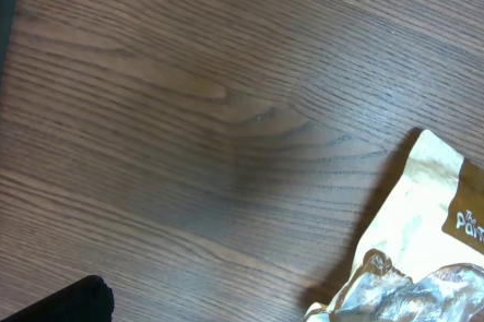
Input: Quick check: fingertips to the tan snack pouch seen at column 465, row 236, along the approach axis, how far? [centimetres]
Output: Around 14.7cm
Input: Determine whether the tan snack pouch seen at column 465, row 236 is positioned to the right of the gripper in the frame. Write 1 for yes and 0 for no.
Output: 1
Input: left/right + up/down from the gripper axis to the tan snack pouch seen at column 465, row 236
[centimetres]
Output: Right: 13.1cm and down: 8.9cm
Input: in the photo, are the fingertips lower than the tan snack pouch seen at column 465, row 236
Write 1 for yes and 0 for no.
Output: 1
